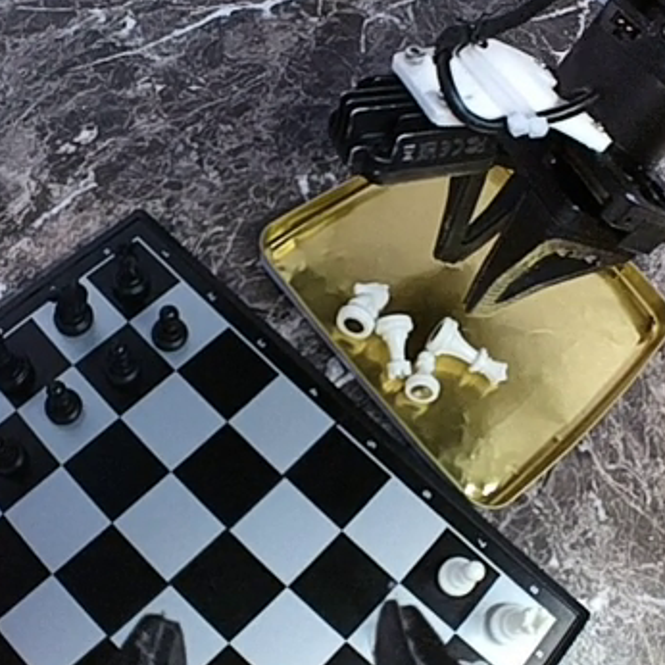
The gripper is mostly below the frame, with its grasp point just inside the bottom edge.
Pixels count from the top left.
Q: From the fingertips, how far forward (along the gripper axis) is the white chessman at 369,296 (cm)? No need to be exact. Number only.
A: 22
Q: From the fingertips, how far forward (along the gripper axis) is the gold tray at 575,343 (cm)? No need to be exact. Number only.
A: 22
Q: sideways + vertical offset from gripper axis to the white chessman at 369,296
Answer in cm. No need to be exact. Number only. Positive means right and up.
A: [+5, -4]
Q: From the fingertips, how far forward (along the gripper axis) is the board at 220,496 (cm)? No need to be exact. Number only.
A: 13
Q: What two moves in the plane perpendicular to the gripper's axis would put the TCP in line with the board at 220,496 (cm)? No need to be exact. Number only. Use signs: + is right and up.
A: [-2, -9]
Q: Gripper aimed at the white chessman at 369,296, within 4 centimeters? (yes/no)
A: No
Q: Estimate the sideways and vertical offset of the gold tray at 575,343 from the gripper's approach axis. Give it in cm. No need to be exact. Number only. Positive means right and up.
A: [+16, -7]
